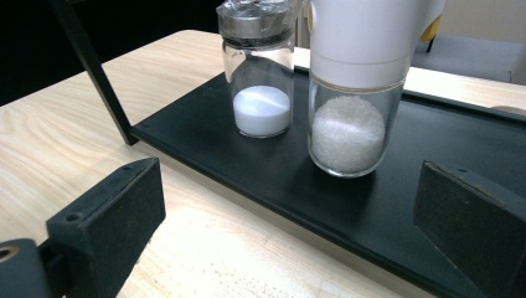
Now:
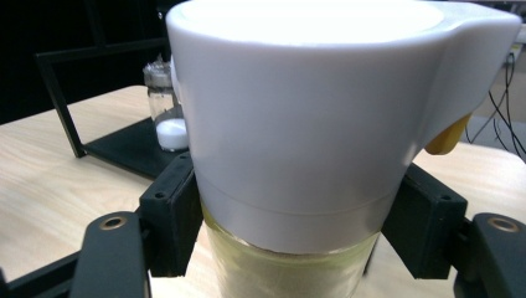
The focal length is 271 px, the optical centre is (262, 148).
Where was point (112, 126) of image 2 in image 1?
[165, 91]
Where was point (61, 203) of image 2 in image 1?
hidden
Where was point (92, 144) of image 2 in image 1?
[144, 125]
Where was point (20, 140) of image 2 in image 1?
[58, 115]
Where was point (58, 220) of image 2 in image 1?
hidden
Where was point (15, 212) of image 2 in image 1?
hidden
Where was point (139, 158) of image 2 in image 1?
[212, 150]
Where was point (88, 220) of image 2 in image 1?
[155, 269]
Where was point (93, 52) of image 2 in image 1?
out of view
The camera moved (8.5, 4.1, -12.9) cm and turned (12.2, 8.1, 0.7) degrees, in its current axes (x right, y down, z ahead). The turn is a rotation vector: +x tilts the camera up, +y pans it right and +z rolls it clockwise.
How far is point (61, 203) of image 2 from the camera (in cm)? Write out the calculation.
Same point in image 1: hidden, so can't triangulate
Estimated depth ≈ 29.4 cm
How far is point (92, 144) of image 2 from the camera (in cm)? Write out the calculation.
Same point in image 1: (144, 125)
Lens distortion: small
With the camera's turn undone = (144, 125) rotated by (-12.2, -8.1, -0.7) degrees = (94, 185)
Disparity in y = 185 − 144 = 41 px
Pixels from centre = 185 − 148 = 37 px
Depth = (focal length × move down − pixels from centre × move ahead) ÷ disparity = (271 × 4.1 − 37 × (-12.9)) ÷ 41 = (1111.1 − (-477.3)) ÷ 41 = 1588.4 ÷ 41 = 38.7 cm
